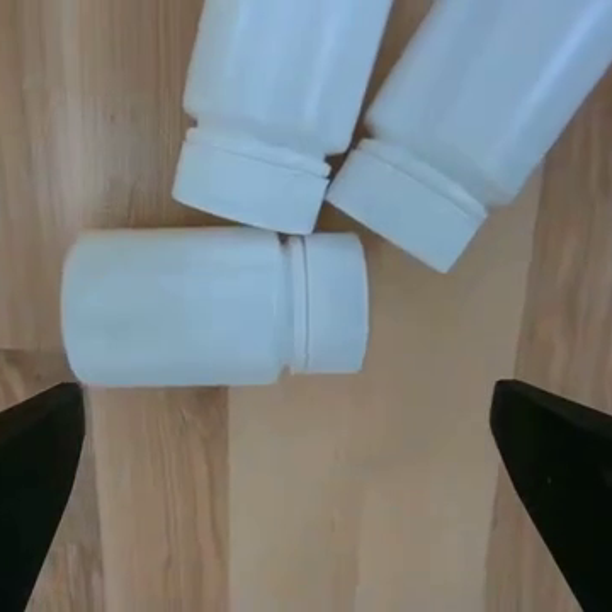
### If you stood facing the lens, would the cap near [412, 204] be on your right compared to the close bottle near [283, 58]?
no

### Which way would a fan aimed from the cap near [412, 204] at the close bottle near [283, 58] push the air, left or right as seen by the camera?
left

### Using top-left origin pixel coordinates, which of the close bottle near [283, 58] or the cap near [412, 204] has the minimum vertical coordinate?
the close bottle

